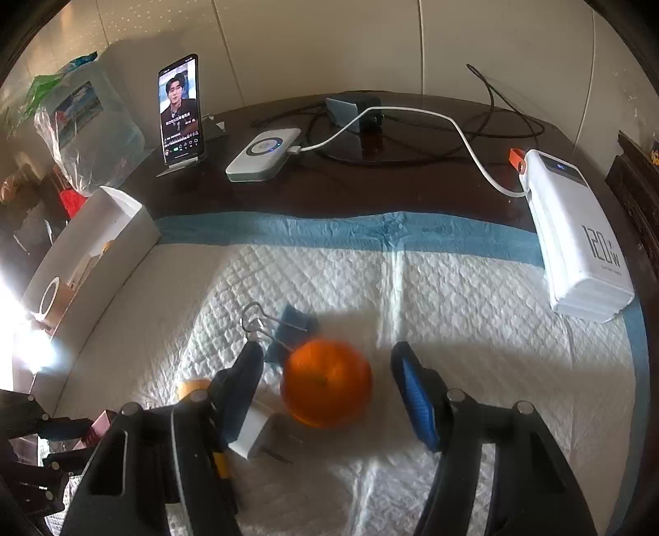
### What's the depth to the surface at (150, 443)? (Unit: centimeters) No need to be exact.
5 centimeters

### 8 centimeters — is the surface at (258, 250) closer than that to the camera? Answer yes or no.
no

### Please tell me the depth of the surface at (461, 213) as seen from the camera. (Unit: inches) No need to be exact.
7 inches

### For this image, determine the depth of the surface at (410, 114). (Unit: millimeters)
292 millimeters

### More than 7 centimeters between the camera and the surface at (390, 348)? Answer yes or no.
yes

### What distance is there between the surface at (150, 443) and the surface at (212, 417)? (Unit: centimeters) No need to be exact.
3 centimeters

